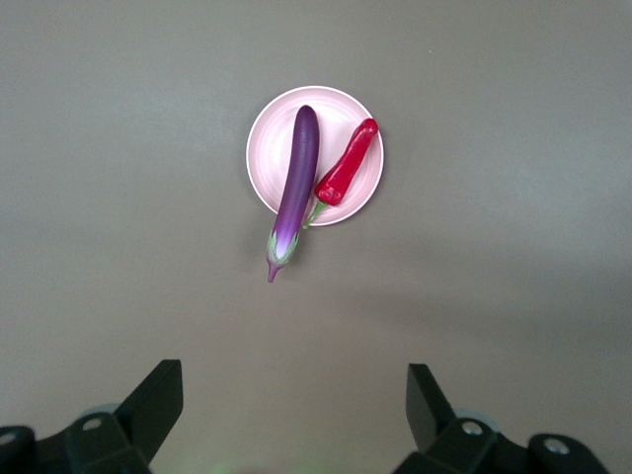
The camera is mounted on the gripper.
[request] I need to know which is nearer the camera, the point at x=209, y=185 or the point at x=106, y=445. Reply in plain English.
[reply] Of the two, the point at x=209, y=185 and the point at x=106, y=445, the one nearest the camera is the point at x=106, y=445.
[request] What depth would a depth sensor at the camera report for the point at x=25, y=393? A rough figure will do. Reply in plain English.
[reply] The depth at the point at x=25, y=393 is 65 cm.
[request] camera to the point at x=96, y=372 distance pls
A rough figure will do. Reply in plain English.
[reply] The range from the camera to the point at x=96, y=372 is 64 cm.
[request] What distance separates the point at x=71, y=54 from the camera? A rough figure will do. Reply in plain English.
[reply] The z-distance from the camera to the point at x=71, y=54 is 56 cm.
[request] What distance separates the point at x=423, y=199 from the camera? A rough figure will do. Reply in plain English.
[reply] The range from the camera to the point at x=423, y=199 is 58 cm.
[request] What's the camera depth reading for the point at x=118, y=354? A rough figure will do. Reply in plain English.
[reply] The point at x=118, y=354 sits 63 cm from the camera.
